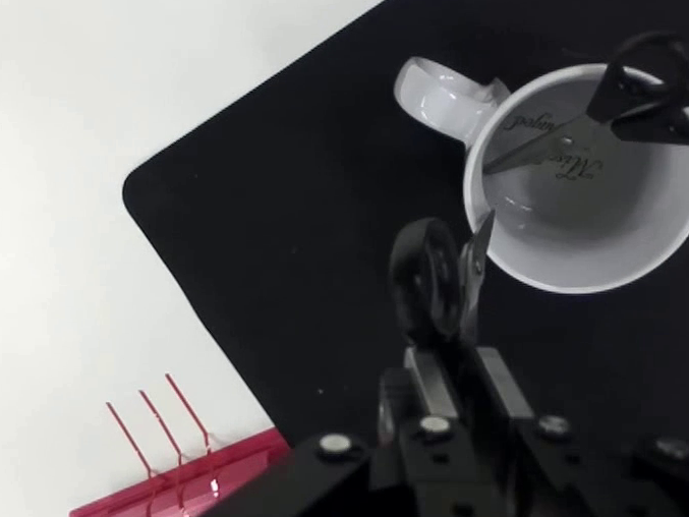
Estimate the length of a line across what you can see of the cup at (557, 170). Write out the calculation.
Real span ≈ 13.6 cm
Opposite edges: (422, 58), (665, 259)
Span in pixels = √((665 − 422)² + (259 − 58)²) = 315 px
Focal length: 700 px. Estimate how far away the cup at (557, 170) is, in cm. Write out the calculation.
Distance from the camera = focal length × real span ÷ span in pixels = 700 × 13.6 ÷ 315 = 30.2 cm
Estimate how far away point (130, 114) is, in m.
0.388
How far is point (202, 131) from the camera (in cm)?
38.4
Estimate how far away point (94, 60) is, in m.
0.380
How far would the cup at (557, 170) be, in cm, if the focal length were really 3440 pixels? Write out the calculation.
Distance from the camera = focal length × real span ÷ span in pixels = 3440 × 13.6 ÷ 315 = 148.5 cm
